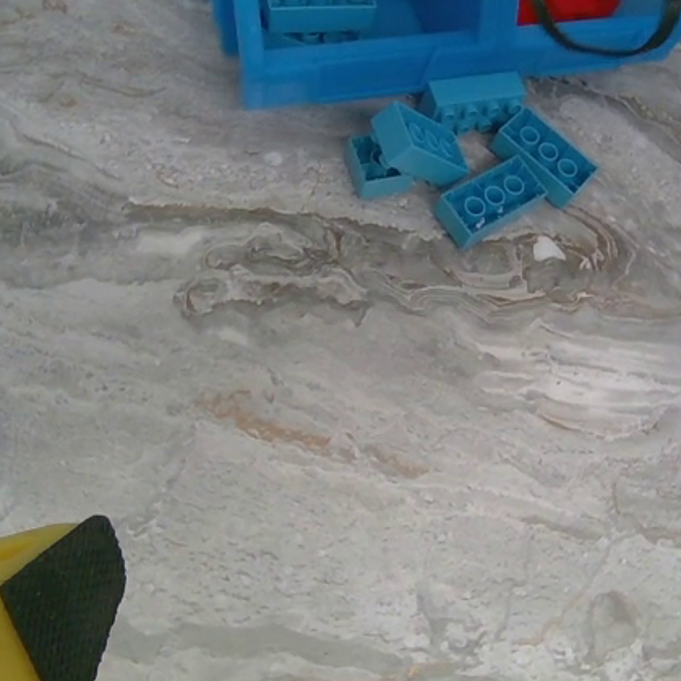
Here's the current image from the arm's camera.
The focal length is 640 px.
- left or right: which way does the light blue lego @ (527, 135) go to reach the light blue brick @ (419, 146)?
= left
- Say the robot moves its gripper 0.2 m forward in the direction it's pointing. Would the fingertips end up short of where they'd be level with the light blue brick @ (419, 146)?
= Yes
- Would the gripper's fingertips be past the light blue lego @ (527, 135) after a 0.7 m push forward?
= Yes
